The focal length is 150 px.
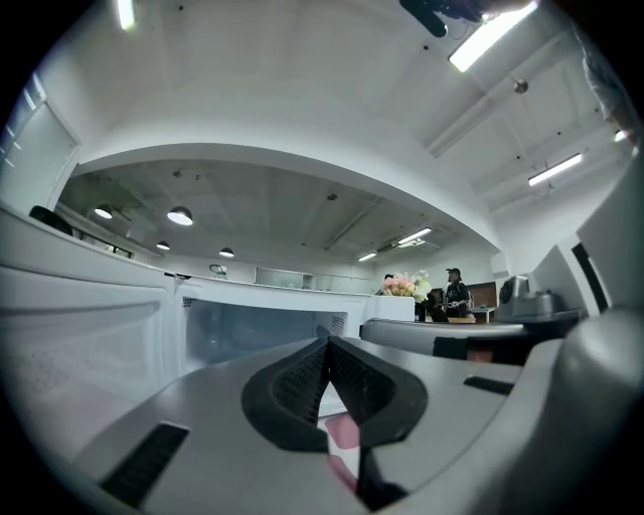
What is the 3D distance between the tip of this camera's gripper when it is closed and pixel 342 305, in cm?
15.4

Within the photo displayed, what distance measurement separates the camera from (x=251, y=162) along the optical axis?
1.181 meters

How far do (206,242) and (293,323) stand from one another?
5.240 m

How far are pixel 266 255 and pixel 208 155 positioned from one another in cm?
379.1

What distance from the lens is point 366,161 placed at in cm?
136.6

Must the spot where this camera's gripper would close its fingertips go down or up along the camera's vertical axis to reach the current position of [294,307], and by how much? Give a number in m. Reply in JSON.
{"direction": "down", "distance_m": 0.024}

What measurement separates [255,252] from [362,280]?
378.2 cm

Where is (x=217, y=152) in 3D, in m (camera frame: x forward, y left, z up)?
(1.034, 0.944, 0.952)

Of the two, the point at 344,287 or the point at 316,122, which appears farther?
the point at 344,287

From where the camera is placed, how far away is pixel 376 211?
3.289 metres

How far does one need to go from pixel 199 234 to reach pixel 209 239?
41.3cm

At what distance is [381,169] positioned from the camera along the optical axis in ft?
4.626

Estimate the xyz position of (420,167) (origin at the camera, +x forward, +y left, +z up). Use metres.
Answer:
(1.684, -1.319, 1.243)

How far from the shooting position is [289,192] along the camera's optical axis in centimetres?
286.2

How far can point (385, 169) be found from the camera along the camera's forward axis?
4.698 feet

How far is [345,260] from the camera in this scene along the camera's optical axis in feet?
17.366

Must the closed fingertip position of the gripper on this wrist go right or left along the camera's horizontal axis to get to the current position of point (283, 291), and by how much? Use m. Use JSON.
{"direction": "left", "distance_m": 0.071}

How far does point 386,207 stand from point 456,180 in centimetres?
150.3

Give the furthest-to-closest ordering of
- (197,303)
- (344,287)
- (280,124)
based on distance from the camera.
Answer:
(344,287), (280,124), (197,303)

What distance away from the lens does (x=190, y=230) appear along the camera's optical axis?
401.5cm

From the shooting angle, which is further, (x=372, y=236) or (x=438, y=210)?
(x=372, y=236)

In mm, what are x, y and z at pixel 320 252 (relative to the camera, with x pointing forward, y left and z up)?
(5166, 97, 183)

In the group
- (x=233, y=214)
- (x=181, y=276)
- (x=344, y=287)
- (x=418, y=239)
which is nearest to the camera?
(x=181, y=276)

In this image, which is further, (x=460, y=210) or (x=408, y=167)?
(x=460, y=210)

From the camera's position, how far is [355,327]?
0.260 m

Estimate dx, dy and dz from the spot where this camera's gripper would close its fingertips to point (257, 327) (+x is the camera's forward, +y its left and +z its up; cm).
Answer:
(30.7, 20.9, -15.7)

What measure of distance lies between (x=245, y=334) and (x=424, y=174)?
8.084 feet
